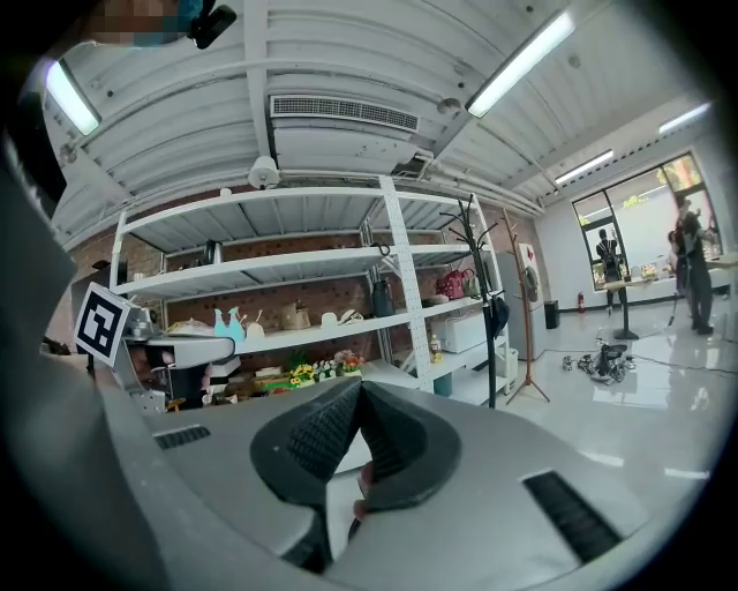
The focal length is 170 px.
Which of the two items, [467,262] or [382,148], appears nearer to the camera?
[382,148]

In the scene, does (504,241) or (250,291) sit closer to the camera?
(250,291)

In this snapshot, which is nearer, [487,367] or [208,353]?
[208,353]

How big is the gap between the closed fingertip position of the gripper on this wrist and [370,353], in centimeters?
158.8

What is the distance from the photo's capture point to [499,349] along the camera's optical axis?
151.1 centimetres

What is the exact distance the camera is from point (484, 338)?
1325 millimetres

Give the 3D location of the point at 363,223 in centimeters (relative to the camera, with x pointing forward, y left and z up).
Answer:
(153.5, 2.9, 66.3)

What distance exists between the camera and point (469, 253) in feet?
4.968

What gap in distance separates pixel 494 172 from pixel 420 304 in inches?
116.97

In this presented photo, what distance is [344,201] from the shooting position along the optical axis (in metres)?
1.119

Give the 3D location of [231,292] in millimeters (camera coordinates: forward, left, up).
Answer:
(1232, 1124, 23)

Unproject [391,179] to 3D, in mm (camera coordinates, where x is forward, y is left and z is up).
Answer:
(1114, -177, 835)

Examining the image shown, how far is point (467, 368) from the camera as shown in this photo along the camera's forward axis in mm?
1745

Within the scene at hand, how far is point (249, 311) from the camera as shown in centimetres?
132.3

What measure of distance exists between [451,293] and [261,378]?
1615mm

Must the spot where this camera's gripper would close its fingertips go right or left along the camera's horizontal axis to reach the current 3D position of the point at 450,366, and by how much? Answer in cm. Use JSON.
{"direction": "right", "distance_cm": 59.1}

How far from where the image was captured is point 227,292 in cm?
121.5

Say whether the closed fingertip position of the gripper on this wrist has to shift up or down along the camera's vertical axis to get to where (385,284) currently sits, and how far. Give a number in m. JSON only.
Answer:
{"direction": "up", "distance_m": 0.118}

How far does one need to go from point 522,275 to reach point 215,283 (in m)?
2.322

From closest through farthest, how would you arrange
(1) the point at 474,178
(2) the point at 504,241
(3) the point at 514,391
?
(3) the point at 514,391, (1) the point at 474,178, (2) the point at 504,241

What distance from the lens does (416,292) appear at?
1.061m

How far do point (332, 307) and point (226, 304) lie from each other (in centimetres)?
94.1

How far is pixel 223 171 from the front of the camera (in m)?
1.179

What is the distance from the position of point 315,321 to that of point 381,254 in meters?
0.862

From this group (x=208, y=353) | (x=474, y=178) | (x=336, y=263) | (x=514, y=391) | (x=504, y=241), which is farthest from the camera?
(x=504, y=241)

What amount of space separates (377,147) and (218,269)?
163.7 cm

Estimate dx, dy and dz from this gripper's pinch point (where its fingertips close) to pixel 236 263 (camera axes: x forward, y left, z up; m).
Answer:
(0.649, 0.650, 0.213)
